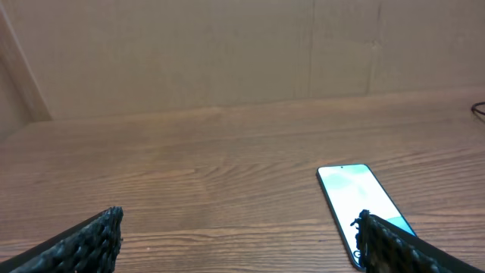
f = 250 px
Query: distance from fingertips to the phone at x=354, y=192? Tell me briefly.
Result: Around 26.9 cm, I'd say.
